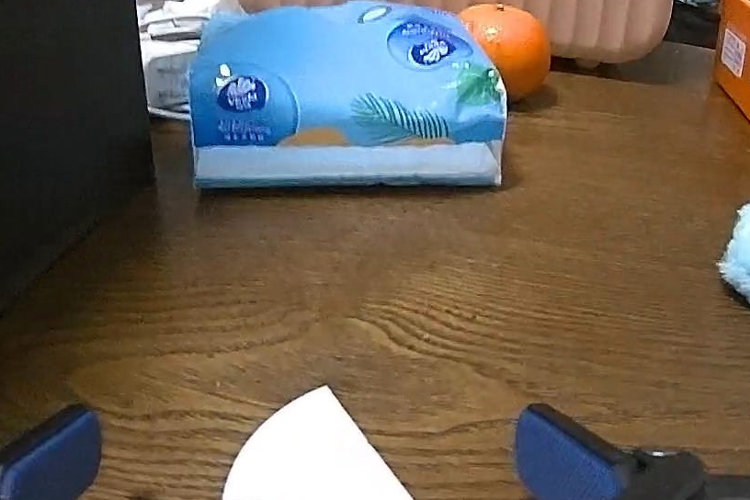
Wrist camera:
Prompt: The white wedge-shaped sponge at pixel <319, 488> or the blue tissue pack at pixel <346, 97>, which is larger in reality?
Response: blue tissue pack

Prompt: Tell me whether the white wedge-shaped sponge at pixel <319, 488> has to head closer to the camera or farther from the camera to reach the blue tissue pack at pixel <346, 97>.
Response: farther

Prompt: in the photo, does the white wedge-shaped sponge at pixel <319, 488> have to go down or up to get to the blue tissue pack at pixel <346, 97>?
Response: up

